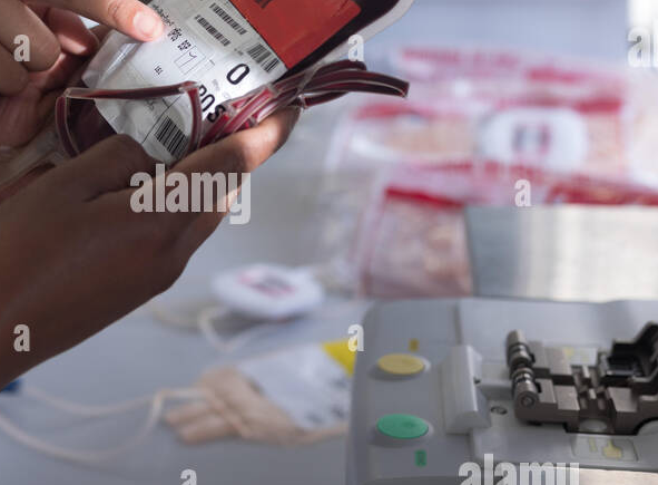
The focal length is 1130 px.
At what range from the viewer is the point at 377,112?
183cm

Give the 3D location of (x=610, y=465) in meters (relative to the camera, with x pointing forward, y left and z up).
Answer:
(0.69, -0.16, -0.13)

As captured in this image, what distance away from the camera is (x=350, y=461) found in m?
0.79

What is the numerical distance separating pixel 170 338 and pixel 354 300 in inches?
9.1

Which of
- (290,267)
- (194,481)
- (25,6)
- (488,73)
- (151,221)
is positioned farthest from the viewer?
(488,73)

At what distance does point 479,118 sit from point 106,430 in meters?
0.89

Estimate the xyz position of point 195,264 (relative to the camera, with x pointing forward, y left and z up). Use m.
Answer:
(1.47, 0.17, -0.03)

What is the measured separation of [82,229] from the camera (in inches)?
25.7

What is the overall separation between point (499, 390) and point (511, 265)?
0.83 ft

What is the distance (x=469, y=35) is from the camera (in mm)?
2320

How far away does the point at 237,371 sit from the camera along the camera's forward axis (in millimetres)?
1189

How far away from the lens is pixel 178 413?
3.67 feet

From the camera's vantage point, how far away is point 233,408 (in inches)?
44.4

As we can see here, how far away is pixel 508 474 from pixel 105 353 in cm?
67

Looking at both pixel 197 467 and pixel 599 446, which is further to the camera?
pixel 197 467

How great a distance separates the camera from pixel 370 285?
1.38m

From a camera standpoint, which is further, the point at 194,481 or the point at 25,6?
the point at 194,481

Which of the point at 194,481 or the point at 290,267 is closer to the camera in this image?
the point at 194,481

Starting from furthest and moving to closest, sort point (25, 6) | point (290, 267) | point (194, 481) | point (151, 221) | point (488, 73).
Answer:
1. point (488, 73)
2. point (290, 267)
3. point (194, 481)
4. point (25, 6)
5. point (151, 221)

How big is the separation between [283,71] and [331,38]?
0.13 ft

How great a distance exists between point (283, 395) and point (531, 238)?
292 mm

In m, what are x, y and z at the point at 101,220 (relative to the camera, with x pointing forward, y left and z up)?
(0.65, 0.13, 0.01)

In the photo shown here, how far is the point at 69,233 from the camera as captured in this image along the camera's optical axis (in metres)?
0.65
